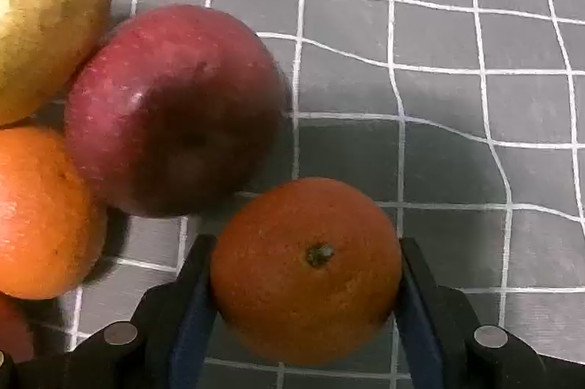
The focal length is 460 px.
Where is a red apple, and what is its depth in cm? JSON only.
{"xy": [177, 110], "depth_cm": 12.1}
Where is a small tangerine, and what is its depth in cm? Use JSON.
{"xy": [306, 272], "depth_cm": 9.0}
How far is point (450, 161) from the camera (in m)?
0.16
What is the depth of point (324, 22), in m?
0.19
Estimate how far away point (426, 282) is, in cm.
9.3
